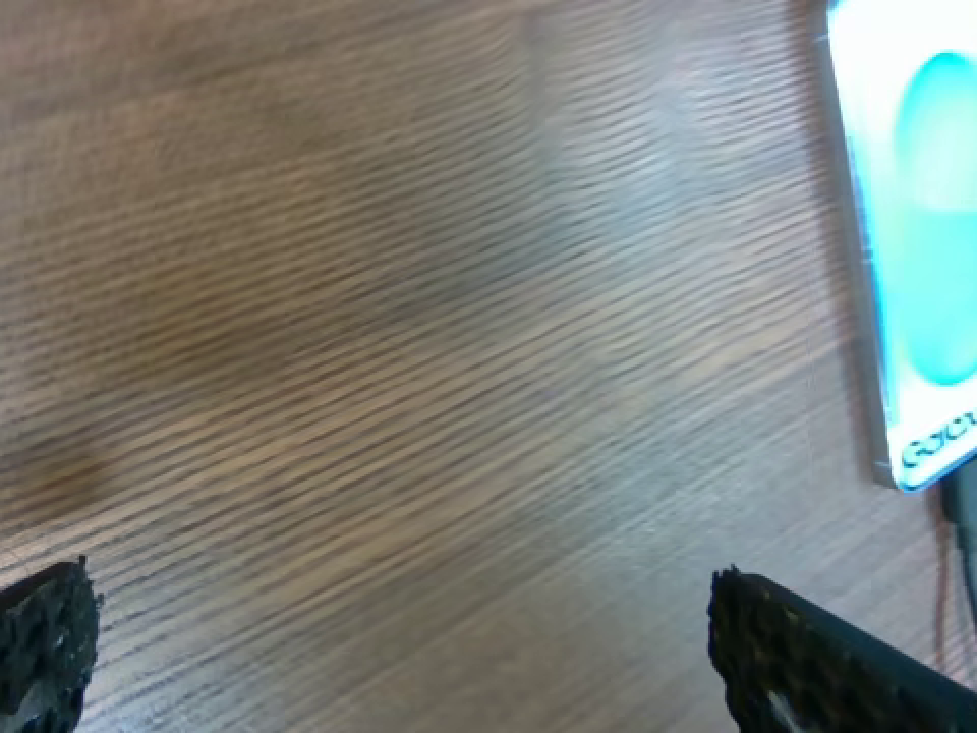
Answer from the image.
**Question:** How far away from the fingertips is the phone?
**Answer:** The phone sits 18.9 cm from the gripper's fingertips.

